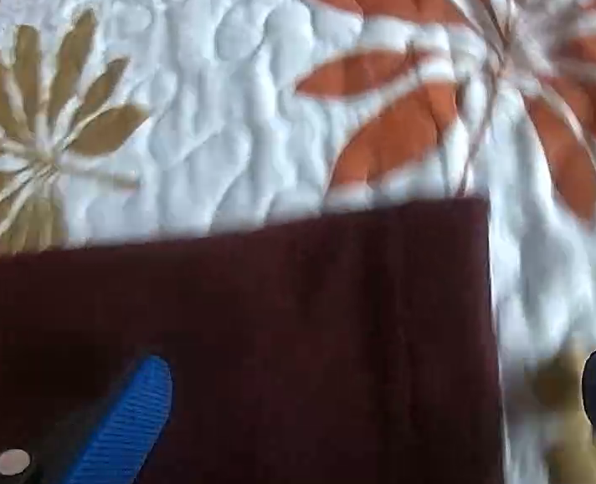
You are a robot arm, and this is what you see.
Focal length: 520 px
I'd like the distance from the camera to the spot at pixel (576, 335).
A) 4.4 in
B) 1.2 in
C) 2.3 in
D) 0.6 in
A
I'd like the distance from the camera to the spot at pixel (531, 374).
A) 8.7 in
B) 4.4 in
B
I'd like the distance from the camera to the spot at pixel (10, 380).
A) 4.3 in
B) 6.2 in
B
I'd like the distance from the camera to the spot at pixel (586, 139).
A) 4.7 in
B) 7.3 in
A
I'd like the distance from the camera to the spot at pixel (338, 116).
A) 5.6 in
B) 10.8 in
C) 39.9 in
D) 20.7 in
A
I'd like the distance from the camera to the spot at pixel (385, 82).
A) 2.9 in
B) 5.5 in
B
